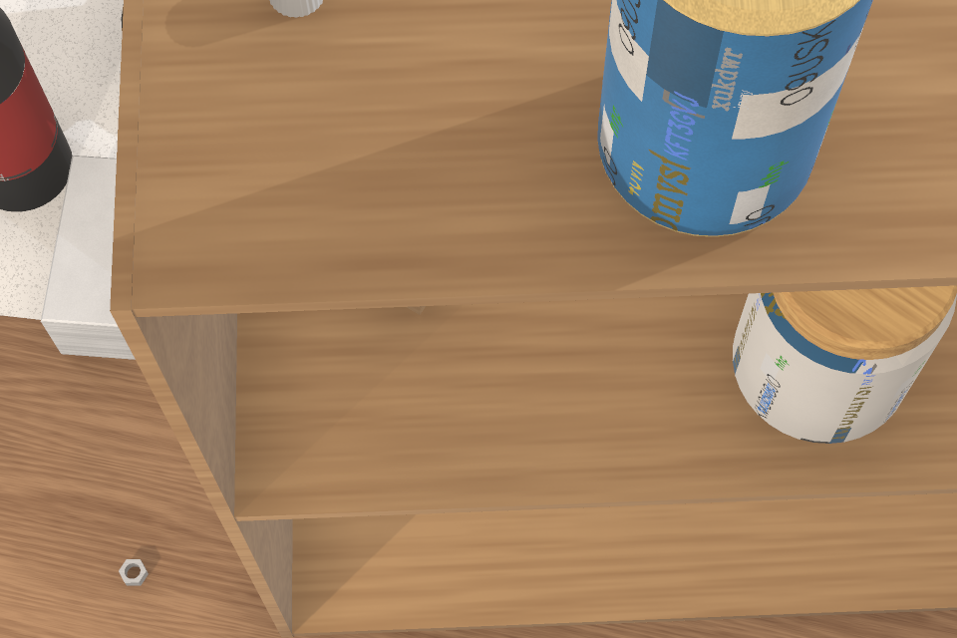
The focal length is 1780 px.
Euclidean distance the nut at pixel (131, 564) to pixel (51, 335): 0.134 metres.
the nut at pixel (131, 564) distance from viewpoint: 0.952 metres.
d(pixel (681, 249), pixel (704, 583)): 0.447 metres.
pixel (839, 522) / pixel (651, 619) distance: 0.115 metres.
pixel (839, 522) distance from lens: 0.955 metres.
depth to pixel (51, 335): 0.975 metres.
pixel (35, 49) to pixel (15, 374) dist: 0.210 metres.
